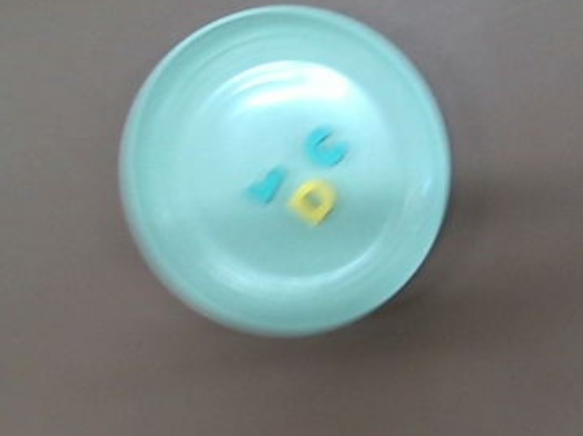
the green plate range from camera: 38.8 cm.
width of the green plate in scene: 19.5 cm.
